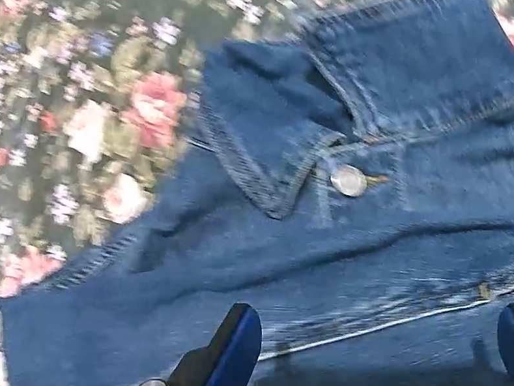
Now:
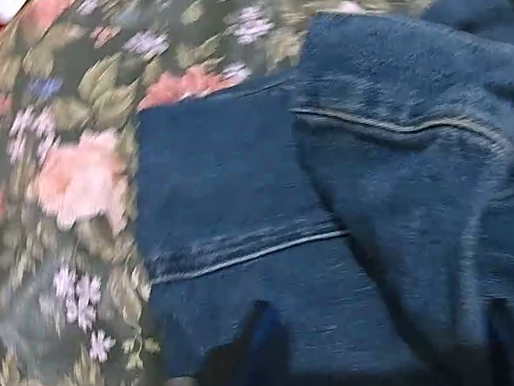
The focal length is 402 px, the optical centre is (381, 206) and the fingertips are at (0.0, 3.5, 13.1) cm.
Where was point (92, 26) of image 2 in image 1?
out of view
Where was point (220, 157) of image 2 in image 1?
[48, 340]
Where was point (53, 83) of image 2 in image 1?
out of view
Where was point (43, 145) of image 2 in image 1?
out of view
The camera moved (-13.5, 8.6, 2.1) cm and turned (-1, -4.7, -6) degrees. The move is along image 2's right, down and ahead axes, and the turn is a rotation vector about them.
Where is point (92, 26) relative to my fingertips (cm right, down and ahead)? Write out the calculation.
In image 1: out of view, so can't triangulate
Estimated depth ≈ 19.7 cm
Right of the camera ≈ -19.3 cm
Down from the camera ≈ -12.0 cm
From the fingertips = (right, down, depth) - fingertips = (-19.3, -12.0, 19.7) - (0.0, 3.5, 13.1) = (-19.3, -15.5, 6.6) cm
Would closing now pinch that exact spot? no
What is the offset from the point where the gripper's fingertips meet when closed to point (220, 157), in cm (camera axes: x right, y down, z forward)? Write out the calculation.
In image 1: (48, 340)
Lens distortion: too large to triangulate
Estimated depth ≈ 17.6 cm
Right of the camera ≈ -7.5 cm
Down from the camera ≈ -2.3 cm
From the fingertips = (right, down, depth) - fingertips = (-7.5, -2.3, 17.6) - (0.0, 3.5, 13.1) = (-7.5, -5.8, 4.5) cm
Would closing now pinch that exact spot? no
